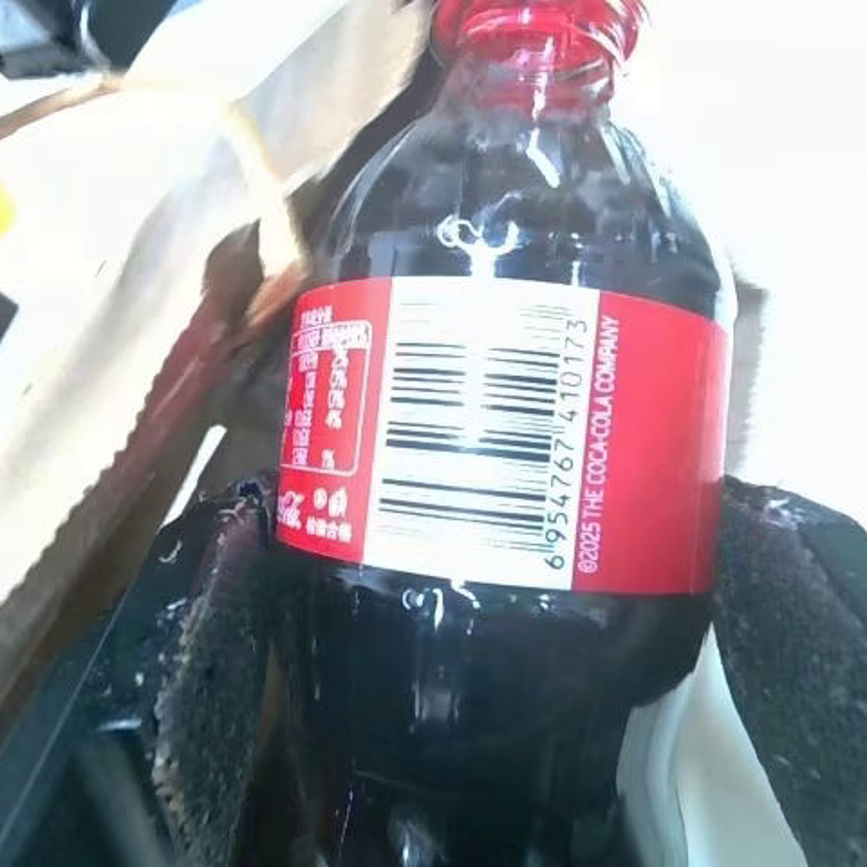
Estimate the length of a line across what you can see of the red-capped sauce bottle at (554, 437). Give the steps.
True size ~ 5.1 cm
Opposite edges: (286, 420), (722, 449)
Size in the image = sqrt((722 - 286)**2 + (449 - 420)**2) = 437 px
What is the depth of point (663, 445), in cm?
7.5
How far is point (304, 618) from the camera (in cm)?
8.0
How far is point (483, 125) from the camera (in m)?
0.09
